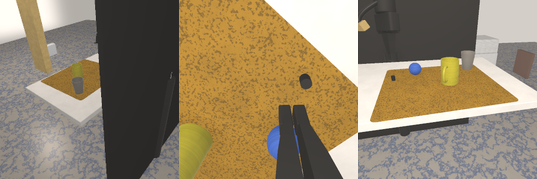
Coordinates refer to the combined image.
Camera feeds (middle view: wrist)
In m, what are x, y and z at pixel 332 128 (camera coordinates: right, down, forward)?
(0.111, 0.068, 0.255)

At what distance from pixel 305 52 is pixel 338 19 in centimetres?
5.5

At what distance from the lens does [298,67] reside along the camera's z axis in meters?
0.213

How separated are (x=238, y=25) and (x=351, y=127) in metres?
0.241

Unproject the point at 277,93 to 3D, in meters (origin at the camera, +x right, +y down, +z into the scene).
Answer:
(0.014, 0.006, 0.234)

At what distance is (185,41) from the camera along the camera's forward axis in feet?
0.695

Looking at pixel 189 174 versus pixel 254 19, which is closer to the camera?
pixel 254 19

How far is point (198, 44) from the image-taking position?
0.695 ft

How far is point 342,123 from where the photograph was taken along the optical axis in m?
0.248

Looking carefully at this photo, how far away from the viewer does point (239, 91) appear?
239mm

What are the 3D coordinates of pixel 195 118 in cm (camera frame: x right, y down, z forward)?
(-13.2, 5.2, 27.3)

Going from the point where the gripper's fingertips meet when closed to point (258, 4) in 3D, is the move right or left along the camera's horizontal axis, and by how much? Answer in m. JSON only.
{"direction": "left", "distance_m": 0.032}

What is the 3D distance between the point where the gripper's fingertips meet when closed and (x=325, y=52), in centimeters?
11.2

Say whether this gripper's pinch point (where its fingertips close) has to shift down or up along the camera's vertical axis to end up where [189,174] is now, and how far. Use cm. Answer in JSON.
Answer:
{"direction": "down", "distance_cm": 10.6}

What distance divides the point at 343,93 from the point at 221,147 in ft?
0.818

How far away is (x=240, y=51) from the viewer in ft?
0.690

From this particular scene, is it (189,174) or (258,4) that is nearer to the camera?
(258,4)

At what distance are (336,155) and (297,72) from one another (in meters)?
0.190

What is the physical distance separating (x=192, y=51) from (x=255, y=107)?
0.418ft

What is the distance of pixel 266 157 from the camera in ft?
0.993

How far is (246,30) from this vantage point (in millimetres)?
197

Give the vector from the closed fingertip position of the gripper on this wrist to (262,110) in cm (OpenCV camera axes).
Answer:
(-3.1, 1.7, 11.9)

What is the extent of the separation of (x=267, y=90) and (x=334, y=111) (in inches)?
4.47

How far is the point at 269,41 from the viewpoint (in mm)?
200

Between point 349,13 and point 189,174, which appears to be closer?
point 349,13
